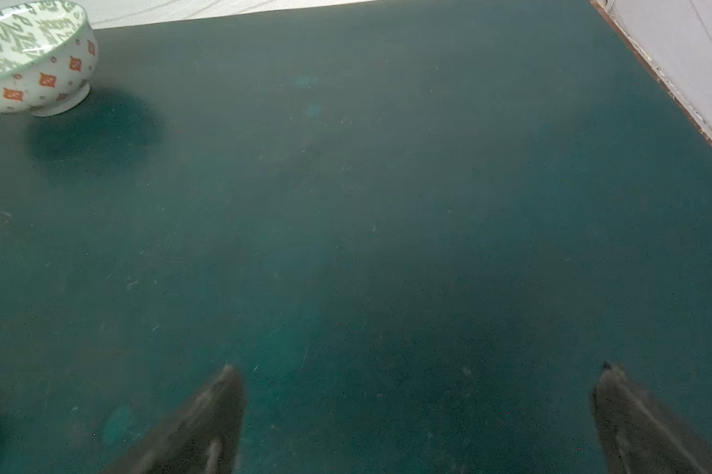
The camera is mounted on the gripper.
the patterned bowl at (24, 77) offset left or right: 307 mm to the left.
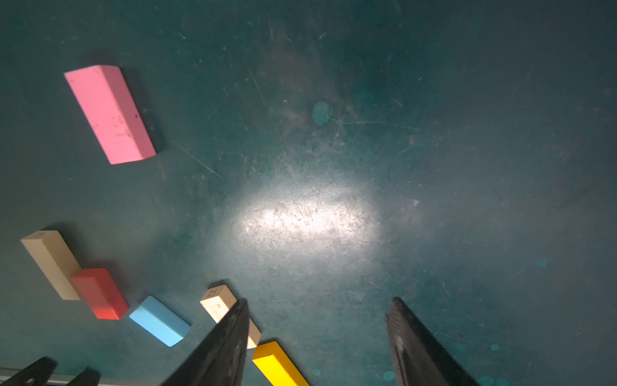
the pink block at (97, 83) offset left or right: 145 mm to the left.
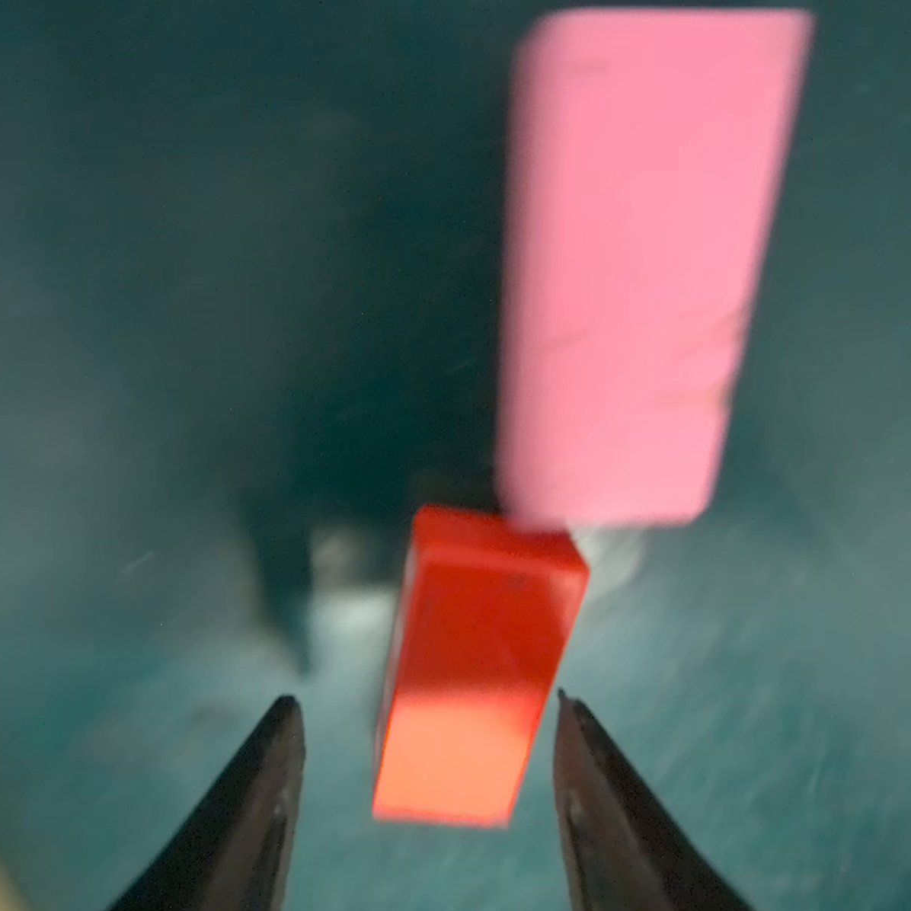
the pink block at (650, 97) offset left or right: 25 mm to the right.
